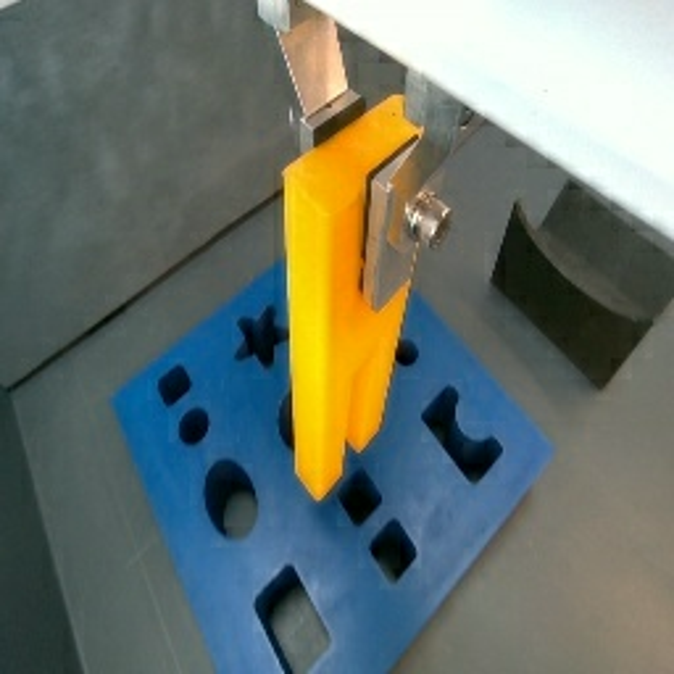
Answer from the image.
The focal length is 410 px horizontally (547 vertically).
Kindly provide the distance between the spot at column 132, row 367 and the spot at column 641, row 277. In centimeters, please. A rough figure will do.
Roughly 47 centimeters.
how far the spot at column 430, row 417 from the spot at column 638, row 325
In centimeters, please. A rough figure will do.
My estimate is 16 centimeters.
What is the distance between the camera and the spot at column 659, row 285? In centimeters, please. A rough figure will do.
36 centimeters, roughly.
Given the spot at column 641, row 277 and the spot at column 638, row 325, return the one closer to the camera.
the spot at column 638, row 325
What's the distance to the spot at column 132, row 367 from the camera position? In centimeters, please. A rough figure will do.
It's about 38 centimeters away.
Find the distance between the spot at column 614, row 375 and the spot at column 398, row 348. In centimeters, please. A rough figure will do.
Roughly 18 centimeters.
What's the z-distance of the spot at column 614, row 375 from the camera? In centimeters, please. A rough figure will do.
Depth: 33 centimeters.
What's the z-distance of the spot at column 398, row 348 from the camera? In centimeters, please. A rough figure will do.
The depth is 33 centimeters.
